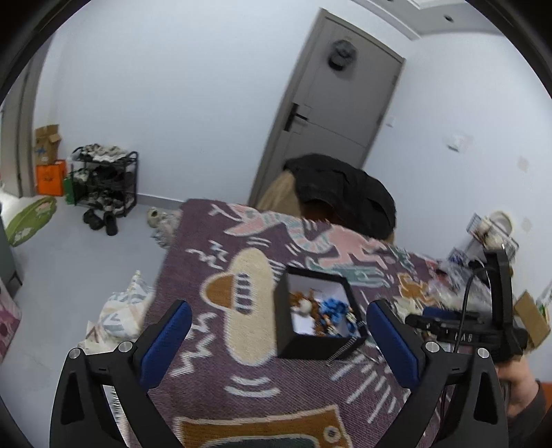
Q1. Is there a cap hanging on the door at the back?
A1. Yes, a dark cap is hanging on the door.

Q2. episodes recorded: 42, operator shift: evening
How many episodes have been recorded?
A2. 42 episodes have been recorded.

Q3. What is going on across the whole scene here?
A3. A table covered with a patterned purple cloth holds an open black box of small items, with dark gripper fingers in the foreground. Behind it, a dark garment is draped over a chair near a grey door with a cap hanging on it. To the left, a shoe rack stands by the wall, and on the right a hand is holding a dark device.

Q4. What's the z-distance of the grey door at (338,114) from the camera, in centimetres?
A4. 145.0

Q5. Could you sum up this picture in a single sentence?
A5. A black box holding small colourful items sits on a table with a patterned purple cloth, in a room with white walls and a grey door.

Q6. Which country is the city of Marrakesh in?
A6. Marrakesh is in Morocco.

